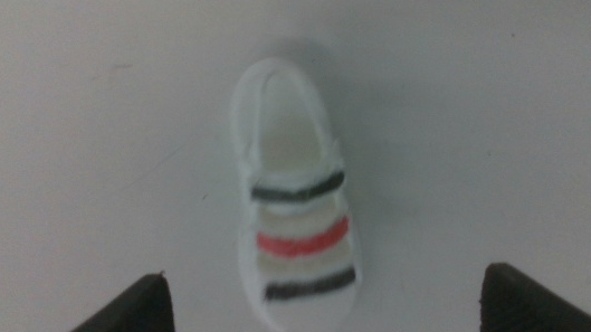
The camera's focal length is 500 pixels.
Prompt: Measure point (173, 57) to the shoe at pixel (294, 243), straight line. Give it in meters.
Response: Just about 0.108 m.

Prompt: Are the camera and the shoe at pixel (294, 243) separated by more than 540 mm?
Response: no

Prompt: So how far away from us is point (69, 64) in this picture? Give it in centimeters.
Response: Depth: 24.8 cm.

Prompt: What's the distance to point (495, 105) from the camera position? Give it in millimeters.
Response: I'd estimate 264 mm.

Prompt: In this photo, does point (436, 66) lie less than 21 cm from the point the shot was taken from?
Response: no

